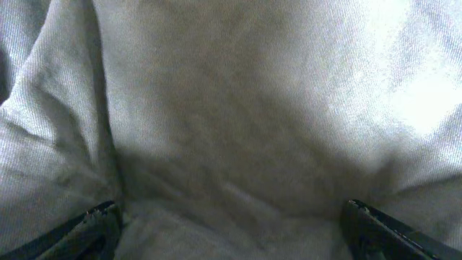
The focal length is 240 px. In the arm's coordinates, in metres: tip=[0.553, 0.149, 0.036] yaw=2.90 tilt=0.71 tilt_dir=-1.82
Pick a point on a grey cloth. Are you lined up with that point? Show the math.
Grey cloth: pixel (229, 114)
Going straight down, the gripper lands at: (230, 212)
Error right in the image ≈ -0.002 m
Error up in the image ≈ 0.040 m
Image right, in the arm's axes = (cos(yaw), sin(yaw)) = (cos(2.90), sin(2.90)) = (-0.971, 0.239)
Image up, in the arm's axes = (-sin(yaw), cos(yaw)) = (-0.239, -0.971)
Move = error right × image right + error up × image up = -0.002 × (-0.971, 0.239) + 0.040 × (-0.239, -0.971) = (-0.008, -0.039) m
New position = tip + move = (0.553, 0.149) + (-0.008, -0.039) = (0.545, 0.110) m
Length of the move = √((-0.008)² + (-0.039)²) = 0.040 m
Lined up (within 0.02 m)? 0.040 ≥ 0.02, so no
